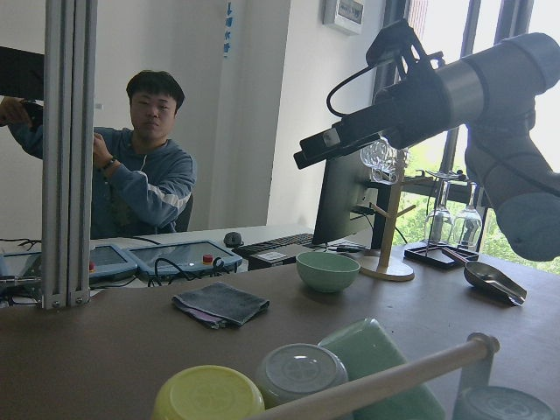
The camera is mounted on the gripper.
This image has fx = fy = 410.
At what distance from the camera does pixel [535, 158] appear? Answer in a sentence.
Seen from the camera, pixel [535, 158] lies at a depth of 47.2 cm.
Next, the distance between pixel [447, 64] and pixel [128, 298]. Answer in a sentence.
The distance separating pixel [447, 64] and pixel [128, 298] is roughly 59.2 cm.
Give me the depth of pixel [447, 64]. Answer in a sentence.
From the viewpoint of this photo, pixel [447, 64] is 46.5 cm away.
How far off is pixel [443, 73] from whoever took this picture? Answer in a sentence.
The picture puts pixel [443, 73] at a depth of 45.6 cm.
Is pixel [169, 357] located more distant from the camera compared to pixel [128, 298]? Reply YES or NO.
NO
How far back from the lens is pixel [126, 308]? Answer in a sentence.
Along the camera's viewing axis, pixel [126, 308] is 65.5 cm out.
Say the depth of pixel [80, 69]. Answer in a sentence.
The camera is separated from pixel [80, 69] by 58.4 cm.
